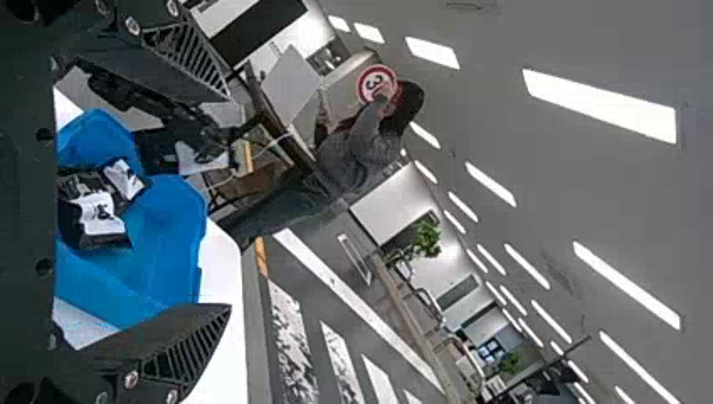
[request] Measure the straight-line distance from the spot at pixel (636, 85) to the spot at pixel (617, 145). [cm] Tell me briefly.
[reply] Somewhere around 61 cm.
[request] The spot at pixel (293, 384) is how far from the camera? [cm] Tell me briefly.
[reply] Estimated at 224 cm.
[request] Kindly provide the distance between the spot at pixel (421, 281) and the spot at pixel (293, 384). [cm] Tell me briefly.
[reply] About 646 cm apart.
